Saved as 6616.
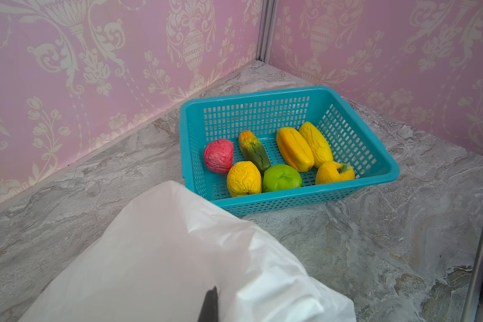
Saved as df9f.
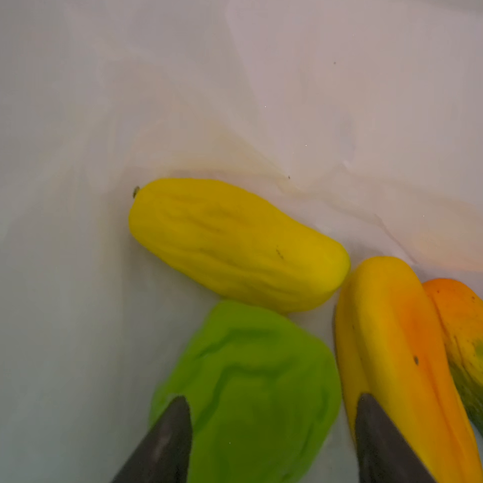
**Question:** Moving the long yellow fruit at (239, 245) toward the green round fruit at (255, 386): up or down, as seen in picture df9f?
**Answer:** down

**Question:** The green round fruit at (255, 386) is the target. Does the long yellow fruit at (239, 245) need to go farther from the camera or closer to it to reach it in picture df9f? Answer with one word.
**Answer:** closer

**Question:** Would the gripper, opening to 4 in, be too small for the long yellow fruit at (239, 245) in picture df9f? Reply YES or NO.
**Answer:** NO

